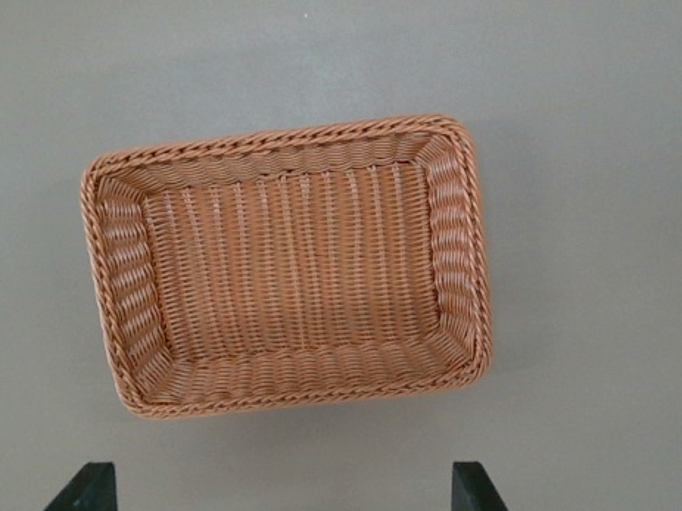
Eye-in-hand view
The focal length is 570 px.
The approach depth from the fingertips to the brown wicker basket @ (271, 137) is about 33.6 cm.
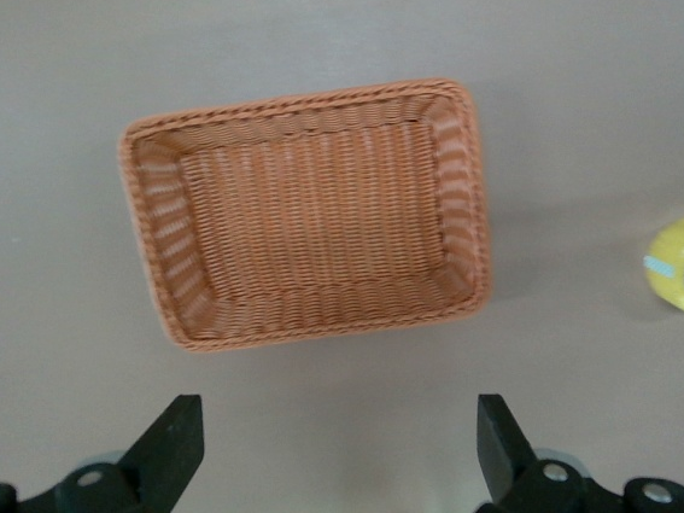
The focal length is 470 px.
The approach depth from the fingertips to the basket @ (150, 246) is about 30.0 cm.
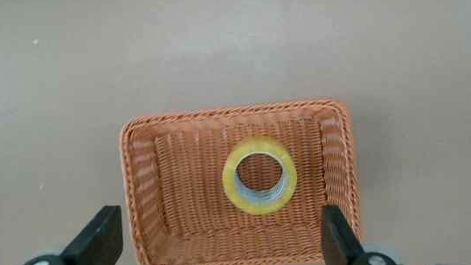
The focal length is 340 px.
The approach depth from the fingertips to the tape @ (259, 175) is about 38.7 cm.
